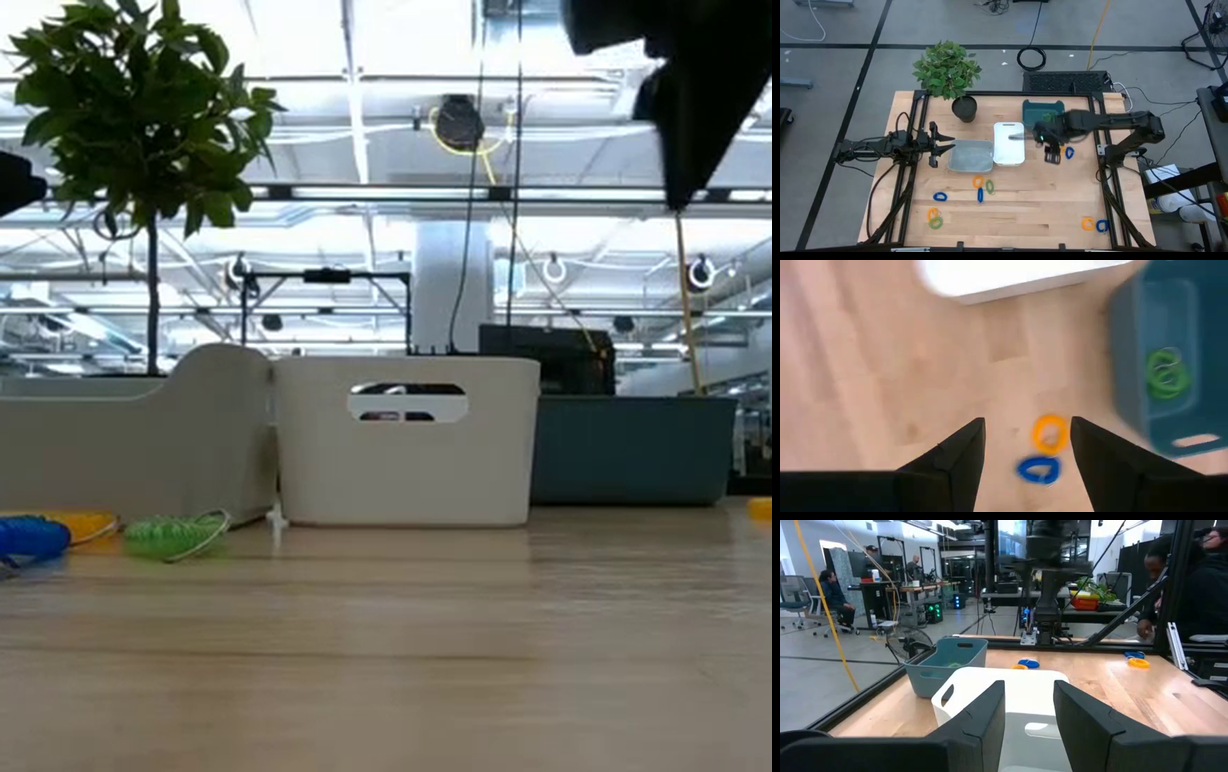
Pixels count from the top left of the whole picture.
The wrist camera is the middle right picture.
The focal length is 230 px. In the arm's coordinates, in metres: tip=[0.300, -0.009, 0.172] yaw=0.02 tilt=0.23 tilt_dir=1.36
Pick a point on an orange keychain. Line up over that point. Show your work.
Orange keychain: at (1049, 432)
Spot straight below the gripper: (1005, 383)
Offset right in the picture ≈ 0.058 m
Offset up in the picture ≈ -0.064 m
Picture right, in the arm's axes = (cos(yaw), sin(yaw)) = (cos(0.02), sin(0.02)) = (1.000, 0.020)
Picture up, in the arm's axes = (-sin(yaw), cos(yaw)) = (-0.020, 1.000)
Move = offset right · picture right + offset up · picture up = 0.058 · (1.000, 0.020) + (-0.064) · (-0.020, 1.000) = (0.059, -0.063) m
New position = tip + move = (0.300, -0.009) + (0.059, -0.063) = (0.359, -0.072) m
Length of the move = √(0.059² + (-0.063)²) = 0.086 m
Already lined up (within 0.02 m)? 0.086 ≥ 0.02, so no
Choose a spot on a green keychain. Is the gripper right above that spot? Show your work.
Green keychain: at (1164, 372)
Spot straight below the gripper: (1005, 383)
Offset right in the picture ≈ 0.201 m
Offset up in the picture ≈ 0.015 m
Picture right, in the arm's axes = (cos(yaw), sin(yaw)) = (cos(0.02), sin(0.02)) = (1.000, 0.020)
Picture up, in the arm's axes = (-sin(yaw), cos(yaw)) = (-0.020, 1.000)
Move = offset right · picture right + offset up · picture up = 0.201 · (1.000, 0.020) + 0.015 · (-0.020, 1.000) = (0.201, 0.019) m
New position = tip + move = (0.300, -0.009) + (0.201, 0.019) = (0.501, 0.010) m
Length of the move = √(0.201² + 0.019²) = 0.202 m
Lined up (within 0.02 m)? 0.202 ≥ 0.02, so no
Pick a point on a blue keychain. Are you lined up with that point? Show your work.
Blue keychain: at (1038, 469)
Spot straight below the gripper: (1005, 383)
Offset right in the picture ≈ 0.044 m
Offset up in the picture ≈ -0.114 m
Picture right, in the arm's axes = (cos(yaw), sin(yaw)) = (cos(0.02), sin(0.02)) = (1.000, 0.020)
Picture up, in the arm's axes = (-sin(yaw), cos(yaw)) = (-0.020, 1.000)
Move = offset right · picture right + offset up · picture up = 0.044 · (1.000, 0.020) + (-0.114) · (-0.020, 1.000) = (0.046, -0.113) m
New position = tip + move = (0.300, -0.009) + (0.046, -0.113) = (0.346, -0.122) m
Length of the move = √(0.046² + (-0.113)²) = 0.122 m
Lined up (within 0.02 m)? 0.122 ≥ 0.02, so no
